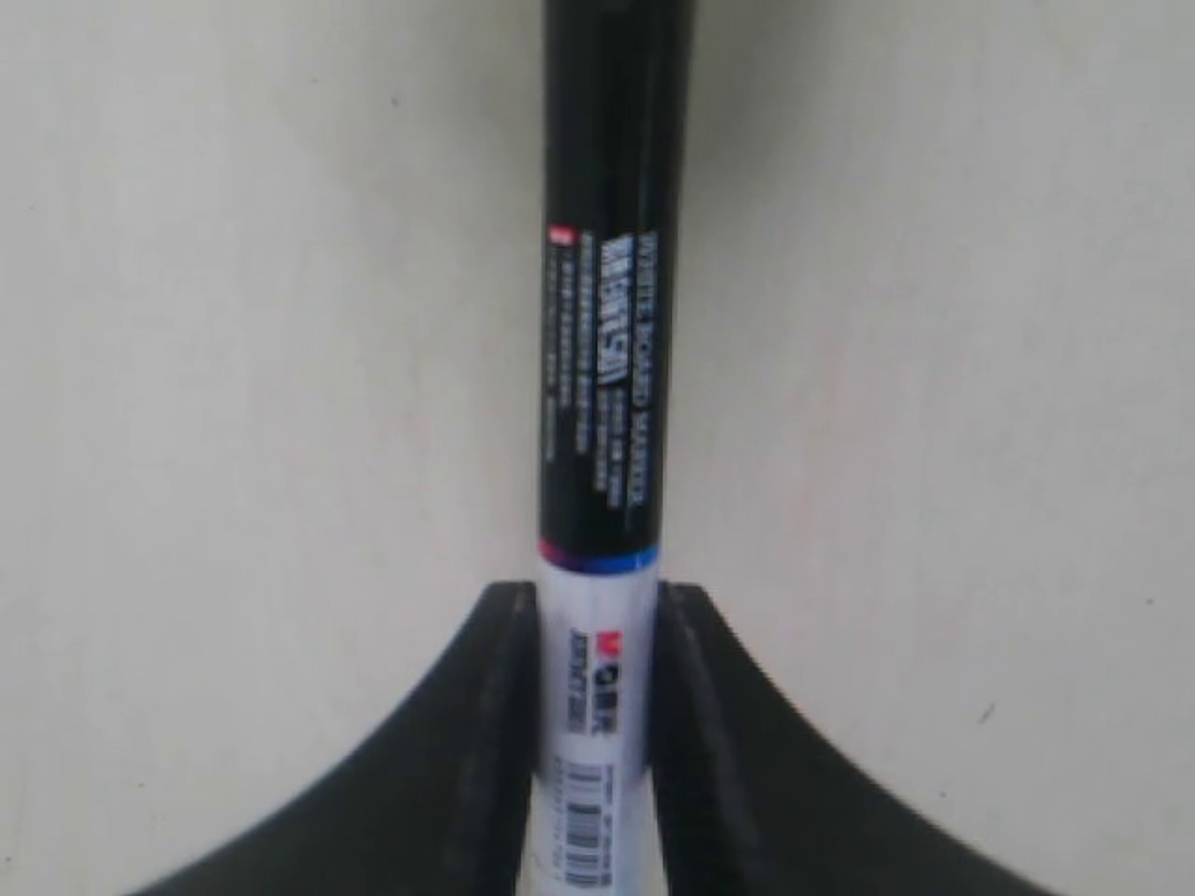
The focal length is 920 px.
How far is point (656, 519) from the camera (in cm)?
10.0
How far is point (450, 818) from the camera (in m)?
0.067
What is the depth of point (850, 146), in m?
0.127
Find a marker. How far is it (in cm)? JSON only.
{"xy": [617, 55], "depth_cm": 8.3}
